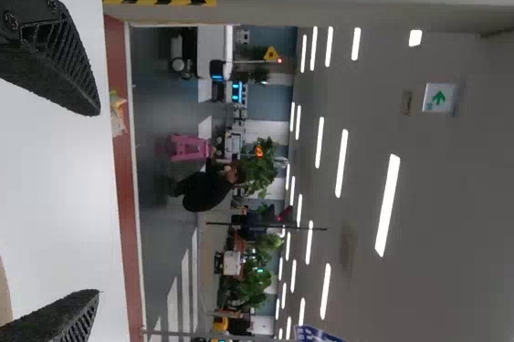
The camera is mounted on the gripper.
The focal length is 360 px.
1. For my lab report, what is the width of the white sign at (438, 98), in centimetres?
23.6
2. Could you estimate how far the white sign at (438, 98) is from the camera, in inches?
114.3
